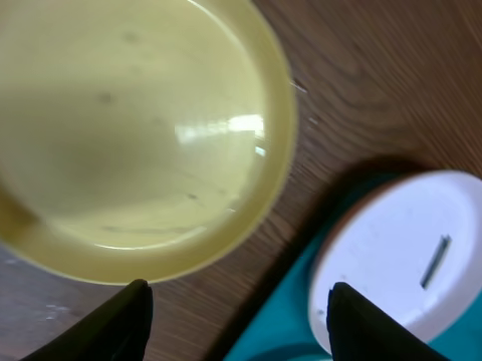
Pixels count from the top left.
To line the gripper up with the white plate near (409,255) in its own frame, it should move 0.153 m right and 0.117 m down.
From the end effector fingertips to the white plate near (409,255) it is 0.253 m.
